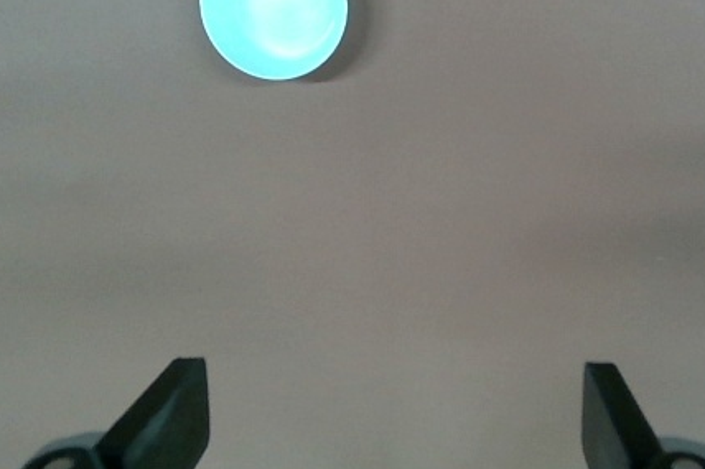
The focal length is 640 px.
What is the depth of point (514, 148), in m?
0.576
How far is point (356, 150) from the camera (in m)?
0.579
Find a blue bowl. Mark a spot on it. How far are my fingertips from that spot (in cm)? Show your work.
Where the fingertips would meet: at (401, 375), depth ≈ 16.4 cm
Blue bowl: at (274, 5), depth ≈ 54.9 cm
Ahead = object depth − fingertip depth = 54.9 − 16.4 = 38.5 cm
Right of the fingertips ≈ -13.6 cm
Down from the fingertips ≈ -17.9 cm
Total distance = √(ahead² + right² + down²) = √(38.5² + (-13.6)² + (-17.9)²) = 44.6 cm
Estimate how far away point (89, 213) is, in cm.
59.6
